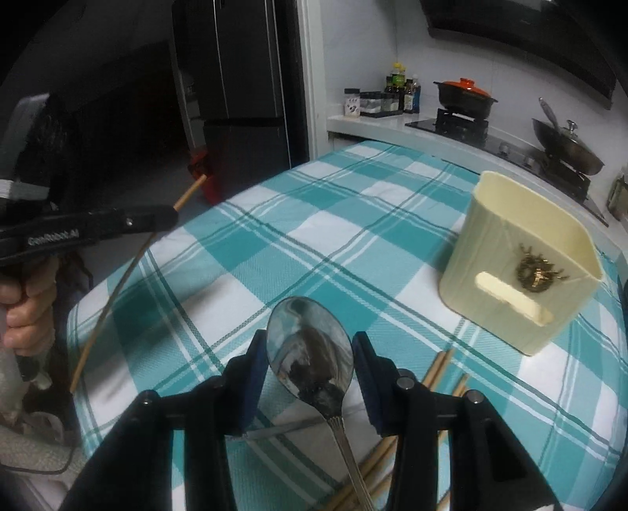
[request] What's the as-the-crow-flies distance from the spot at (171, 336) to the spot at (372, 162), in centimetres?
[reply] I'd say 53.6 centimeters.
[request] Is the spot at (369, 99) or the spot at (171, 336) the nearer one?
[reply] Going with the spot at (171, 336).
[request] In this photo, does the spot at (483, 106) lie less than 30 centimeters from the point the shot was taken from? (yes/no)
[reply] No
